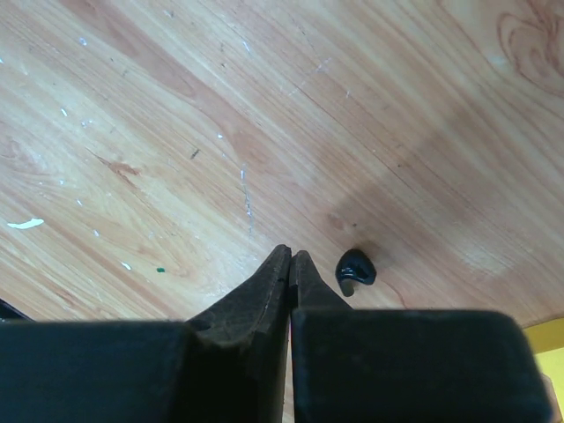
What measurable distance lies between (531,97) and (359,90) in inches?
2.26

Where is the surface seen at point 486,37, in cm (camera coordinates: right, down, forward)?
(6.5, -5.5, 11.5)

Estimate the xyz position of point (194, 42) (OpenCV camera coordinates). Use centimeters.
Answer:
(-3.4, -6.6, 14.8)

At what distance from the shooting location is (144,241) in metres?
0.222

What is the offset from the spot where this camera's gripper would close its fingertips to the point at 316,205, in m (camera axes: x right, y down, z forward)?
(0.012, -0.020, 0.021)

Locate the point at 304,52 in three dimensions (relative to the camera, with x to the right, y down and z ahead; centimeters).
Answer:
(0.8, -5.8, 13.6)

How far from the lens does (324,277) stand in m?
0.192

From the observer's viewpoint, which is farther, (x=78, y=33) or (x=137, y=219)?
(x=137, y=219)

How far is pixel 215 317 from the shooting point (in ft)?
0.267

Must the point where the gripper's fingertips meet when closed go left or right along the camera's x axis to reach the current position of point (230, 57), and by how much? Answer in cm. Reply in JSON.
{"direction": "left", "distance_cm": 2.4}

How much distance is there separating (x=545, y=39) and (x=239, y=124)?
0.113 meters

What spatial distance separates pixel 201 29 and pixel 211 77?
0.71 inches

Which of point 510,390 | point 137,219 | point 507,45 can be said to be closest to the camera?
point 510,390

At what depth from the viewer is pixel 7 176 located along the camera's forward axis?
23.0 cm

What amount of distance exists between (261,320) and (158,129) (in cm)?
12.5

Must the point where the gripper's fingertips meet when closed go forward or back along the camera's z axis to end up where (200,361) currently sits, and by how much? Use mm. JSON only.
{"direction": "back", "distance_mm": 105}

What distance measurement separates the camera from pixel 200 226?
7.91 inches

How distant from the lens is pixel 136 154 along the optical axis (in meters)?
0.189

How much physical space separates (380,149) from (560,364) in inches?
4.79

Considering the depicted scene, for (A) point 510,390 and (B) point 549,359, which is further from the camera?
(B) point 549,359

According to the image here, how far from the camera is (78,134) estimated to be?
194mm

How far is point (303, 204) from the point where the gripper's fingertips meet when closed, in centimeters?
3.1

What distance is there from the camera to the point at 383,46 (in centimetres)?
12.6

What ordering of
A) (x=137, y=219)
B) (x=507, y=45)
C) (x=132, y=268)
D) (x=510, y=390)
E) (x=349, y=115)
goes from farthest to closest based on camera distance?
(x=132, y=268) > (x=137, y=219) > (x=349, y=115) > (x=507, y=45) > (x=510, y=390)

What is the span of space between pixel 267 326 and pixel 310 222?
0.333ft

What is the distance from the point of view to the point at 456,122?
0.131m

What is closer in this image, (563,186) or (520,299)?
(563,186)
